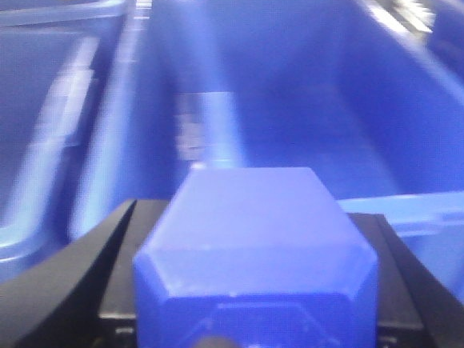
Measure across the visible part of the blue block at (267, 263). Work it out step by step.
Real size: about 4.2 cm
Endpoints: (134, 263), (376, 263)
Size in pixels = 376 - 134 = 242 px
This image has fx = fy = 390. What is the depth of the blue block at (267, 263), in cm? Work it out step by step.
Depth = focal length * real size / size in pixels = 390 * 4.2 / 242 = 6.8 cm
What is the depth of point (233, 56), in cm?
67.9
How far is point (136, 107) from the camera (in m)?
0.44
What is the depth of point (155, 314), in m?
0.06
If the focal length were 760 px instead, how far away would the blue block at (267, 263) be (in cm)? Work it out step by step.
Depth = focal length * real size / size in pixels = 760 * 4.2 / 242 = 13.2 cm
